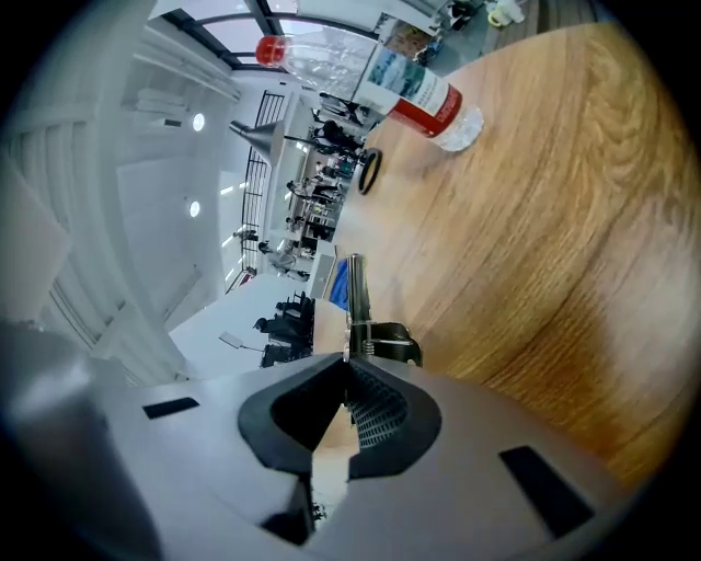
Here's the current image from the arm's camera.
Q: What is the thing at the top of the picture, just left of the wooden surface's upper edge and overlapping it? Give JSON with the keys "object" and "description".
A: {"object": "plastic bottle", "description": "clear, with a red cap and a label that has a picture and a red band"}
Q: Which has the larger distance to the camera, the spot at pixel <264, 329> or the spot at pixel <351, 317>?
A: The spot at pixel <264, 329>
Q: So how far away from us is the spot at pixel <338, 248> in this picture, in mm? A rough figure will do.
A: 668 millimetres
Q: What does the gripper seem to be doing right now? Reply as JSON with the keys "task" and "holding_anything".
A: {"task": "reaching over a wooden table, perhaps towards a dark metallic object just beyond its jaws", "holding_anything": "not clear"}
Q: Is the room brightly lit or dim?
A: Brightly lit
